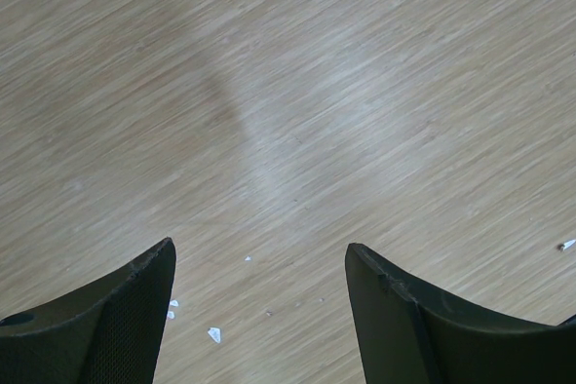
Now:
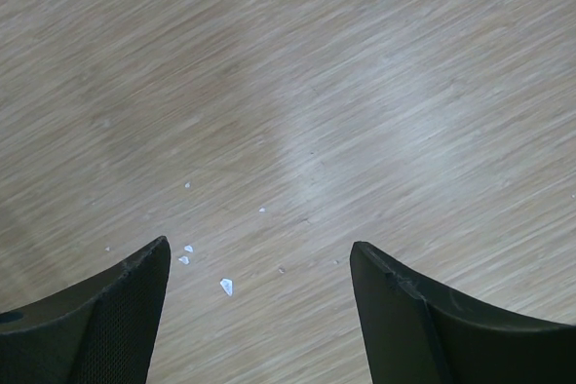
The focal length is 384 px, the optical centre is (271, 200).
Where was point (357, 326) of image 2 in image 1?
[343, 353]
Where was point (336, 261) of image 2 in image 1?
[322, 299]
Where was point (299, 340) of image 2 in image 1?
[288, 375]
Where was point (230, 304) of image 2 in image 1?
[218, 351]
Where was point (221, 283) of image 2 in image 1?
[209, 332]
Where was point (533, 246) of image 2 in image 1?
[497, 265]
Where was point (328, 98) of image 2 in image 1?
[311, 146]
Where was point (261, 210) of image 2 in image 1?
[247, 258]
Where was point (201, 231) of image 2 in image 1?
[186, 285]
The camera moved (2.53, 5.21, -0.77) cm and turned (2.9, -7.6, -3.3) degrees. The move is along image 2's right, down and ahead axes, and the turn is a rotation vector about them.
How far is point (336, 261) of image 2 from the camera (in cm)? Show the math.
Same point in image 1: (322, 299)
Lens distortion: small
Without the rotation = (322, 299) rotated by (-2.9, 7.6, 3.3) degrees = (370, 327)
Parallax in y = 327 - 261 = 66 px
Pixels from centre = 327 - 200 = 127 px
Depth = (focal length * move down - pixels from centre * move ahead) / parallax = (384 * 5.21 - 127 * (-0.77)) / 66 = (2000.64 - (-97.79)) / 66 = 2098.43 / 66 = 31.8 cm
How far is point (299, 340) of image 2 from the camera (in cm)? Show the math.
Same point in image 1: (288, 375)
Lens distortion: small
Without the rotation = (288, 375) rotated by (-2.9, 7.6, 3.3) degrees = (330, 404)
Parallax in y = 404 - 340 = 64 px
Pixels from centre = 404 - 200 = 204 px
Depth = (focal length * move down - pixels from centre * move ahead) / parallax = (384 * 5.21 - 204 * (-0.77)) / 64 = (2000.64 - (-157.08)) / 64 = 2157.72 / 64 = 33.7 cm
